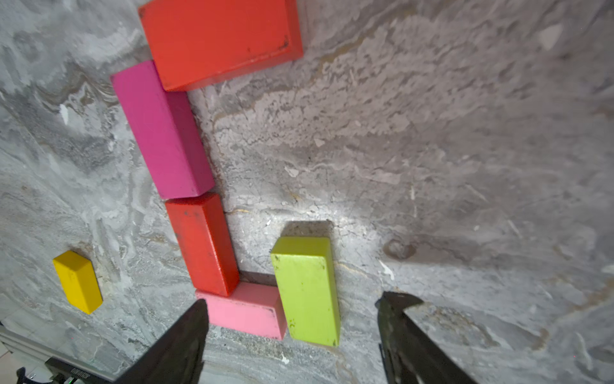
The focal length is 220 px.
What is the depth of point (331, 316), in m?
0.12
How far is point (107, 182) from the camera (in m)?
0.15
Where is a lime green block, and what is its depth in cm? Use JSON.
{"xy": [305, 289], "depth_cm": 11.3}
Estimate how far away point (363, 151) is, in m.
0.09
